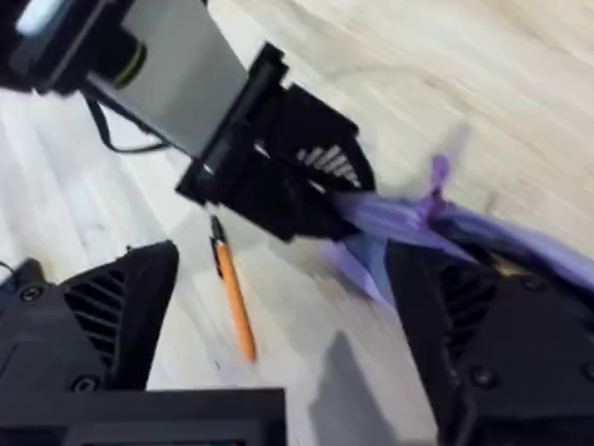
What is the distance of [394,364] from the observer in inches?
13.13

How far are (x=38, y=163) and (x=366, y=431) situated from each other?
0.54 m

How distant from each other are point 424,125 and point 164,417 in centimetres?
35.5

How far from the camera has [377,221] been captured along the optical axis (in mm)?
281

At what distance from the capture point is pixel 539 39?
38.5 cm

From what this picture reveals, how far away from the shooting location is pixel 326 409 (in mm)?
340

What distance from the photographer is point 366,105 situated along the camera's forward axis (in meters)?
0.43

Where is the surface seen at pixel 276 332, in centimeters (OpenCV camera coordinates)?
(-1.7, 9.1, 37.8)

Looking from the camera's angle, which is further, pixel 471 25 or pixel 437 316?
pixel 471 25

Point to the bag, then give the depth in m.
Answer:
[523, 250], 0.254 m

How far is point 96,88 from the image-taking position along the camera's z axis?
16.8 cm

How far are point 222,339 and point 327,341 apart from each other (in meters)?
0.10

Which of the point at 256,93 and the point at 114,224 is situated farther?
the point at 114,224

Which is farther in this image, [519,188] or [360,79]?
[360,79]

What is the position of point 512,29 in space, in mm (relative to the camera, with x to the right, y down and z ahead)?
(185, -167, 399)

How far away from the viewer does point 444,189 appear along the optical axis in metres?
0.37

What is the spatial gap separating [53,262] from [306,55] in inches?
14.60

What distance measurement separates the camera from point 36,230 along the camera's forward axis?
554 millimetres
